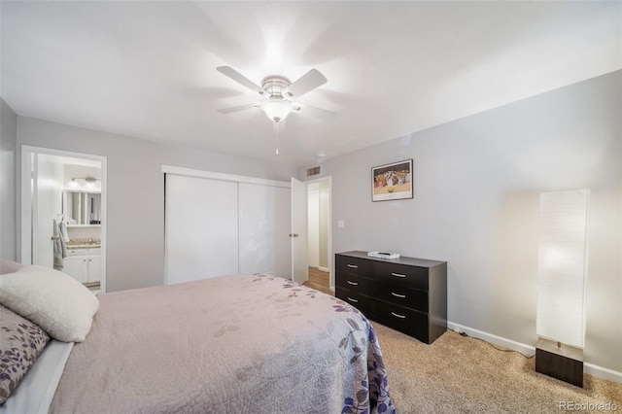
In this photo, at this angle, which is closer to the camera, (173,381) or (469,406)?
(173,381)

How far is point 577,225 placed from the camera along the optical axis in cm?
163

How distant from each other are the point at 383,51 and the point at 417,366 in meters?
2.41

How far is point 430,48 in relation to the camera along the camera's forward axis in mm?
1455

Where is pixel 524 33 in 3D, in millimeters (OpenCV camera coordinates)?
(1274, -1036, 1354)

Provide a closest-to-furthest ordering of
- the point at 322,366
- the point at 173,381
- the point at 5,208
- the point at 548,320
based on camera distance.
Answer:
the point at 173,381, the point at 322,366, the point at 548,320, the point at 5,208

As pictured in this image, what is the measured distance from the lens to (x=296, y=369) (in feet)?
3.30

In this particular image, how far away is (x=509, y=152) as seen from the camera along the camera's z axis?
217 centimetres

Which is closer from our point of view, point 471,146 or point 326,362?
point 326,362

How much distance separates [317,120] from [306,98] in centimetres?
47

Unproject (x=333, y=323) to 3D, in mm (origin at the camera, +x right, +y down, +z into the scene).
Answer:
(128, 652, 1273)

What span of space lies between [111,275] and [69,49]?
246 centimetres

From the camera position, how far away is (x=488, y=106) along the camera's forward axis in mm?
2227

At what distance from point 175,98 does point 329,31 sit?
59.9 inches

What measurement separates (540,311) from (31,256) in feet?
15.8

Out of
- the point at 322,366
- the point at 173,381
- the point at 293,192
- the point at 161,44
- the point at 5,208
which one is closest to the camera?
the point at 173,381

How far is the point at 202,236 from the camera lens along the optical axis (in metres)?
3.55

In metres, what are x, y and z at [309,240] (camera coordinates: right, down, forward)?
(-0.04, 0.90, 6.06)

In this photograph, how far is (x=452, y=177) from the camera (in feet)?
8.39

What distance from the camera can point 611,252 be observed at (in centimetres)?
171

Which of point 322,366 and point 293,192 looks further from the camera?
point 293,192

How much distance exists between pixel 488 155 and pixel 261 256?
11.8 feet

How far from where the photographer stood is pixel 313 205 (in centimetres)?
608
